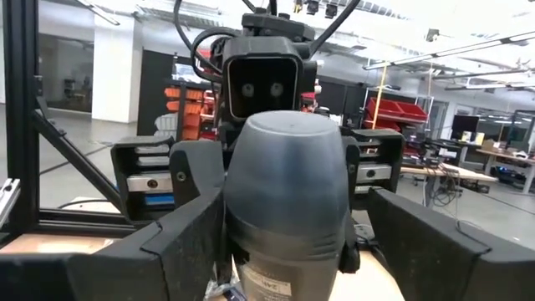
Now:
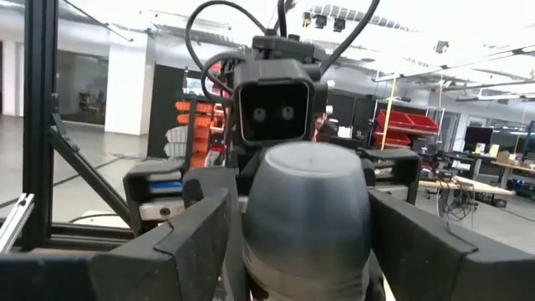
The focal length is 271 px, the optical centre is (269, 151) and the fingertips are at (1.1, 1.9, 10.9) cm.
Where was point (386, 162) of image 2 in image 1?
[371, 142]
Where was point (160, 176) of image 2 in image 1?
[148, 148]
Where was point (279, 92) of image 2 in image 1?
[268, 68]
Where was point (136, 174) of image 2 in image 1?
[123, 145]
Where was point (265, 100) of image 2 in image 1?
[254, 76]
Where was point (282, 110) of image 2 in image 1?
[270, 87]
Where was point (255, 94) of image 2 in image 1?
[244, 69]
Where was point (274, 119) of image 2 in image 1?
[263, 95]
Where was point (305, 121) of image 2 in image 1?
[293, 99]
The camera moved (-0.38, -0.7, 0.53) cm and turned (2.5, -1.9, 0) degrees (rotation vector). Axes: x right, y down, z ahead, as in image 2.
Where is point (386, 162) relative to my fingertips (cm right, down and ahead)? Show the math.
Match in image 1: (371, 142)
Lens distortion: small
With the camera's turn undone = (371, 142) rotated by (-2.5, 1.9, 0) degrees = (381, 154)
Parallax in y = 154 - 162 = -8 px, too small to triangulate
Depth by eye ≈ 17.2 cm
Right of the camera = (x - centre x) · depth / focal length = (386 - 269) · 17.2 / 271 = 7.4 cm
Down from the camera = (y - centre y) · depth / focal length = (162 - 151) · 17.2 / 271 = 0.7 cm
Offset = (right, down, depth) - fingertips = (7.4, 0.7, 17.2) - (1.1, 1.9, 10.9) = (6.3, -1.2, 6.3) cm
Would the fingertips close on that exact spot? no
